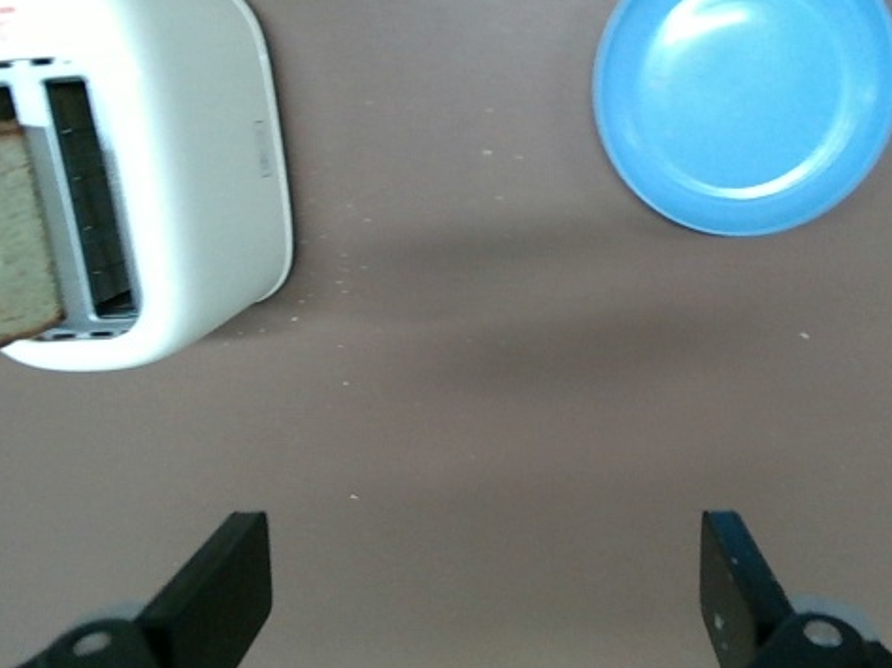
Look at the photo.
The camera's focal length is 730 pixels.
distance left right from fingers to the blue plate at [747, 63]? I'd say 15.4 cm right.
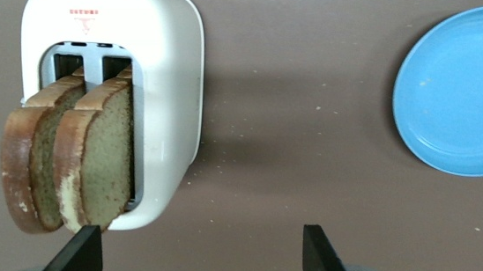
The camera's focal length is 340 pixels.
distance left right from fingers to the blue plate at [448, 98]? I'd say 27.7 cm right.
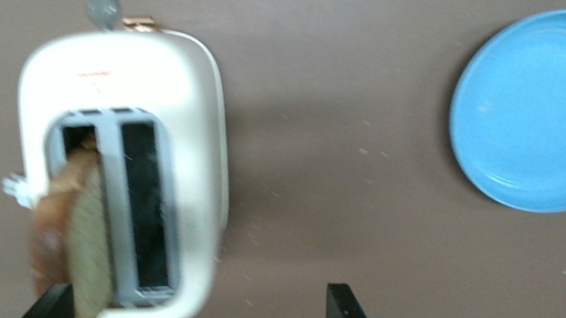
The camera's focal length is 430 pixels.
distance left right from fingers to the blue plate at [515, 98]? I'd say 29.9 cm right.
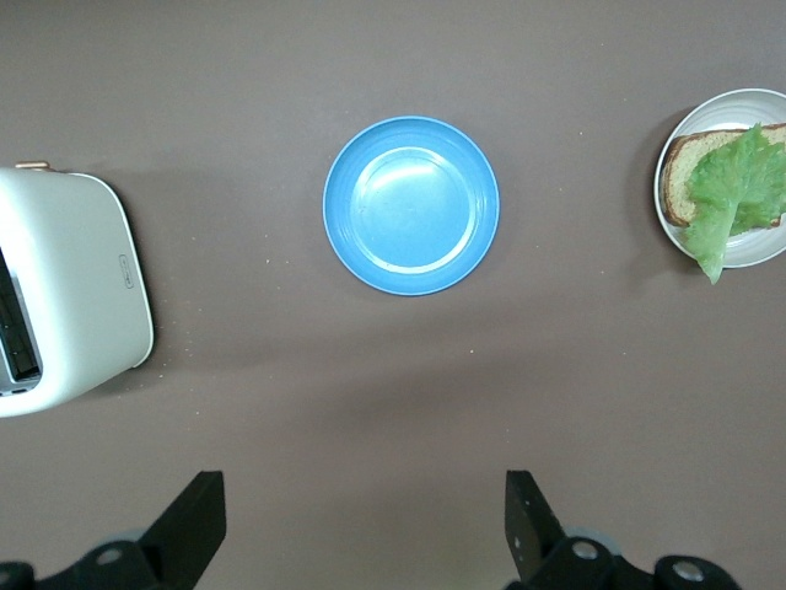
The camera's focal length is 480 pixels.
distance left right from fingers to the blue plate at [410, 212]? I'd say 2.6 cm right.
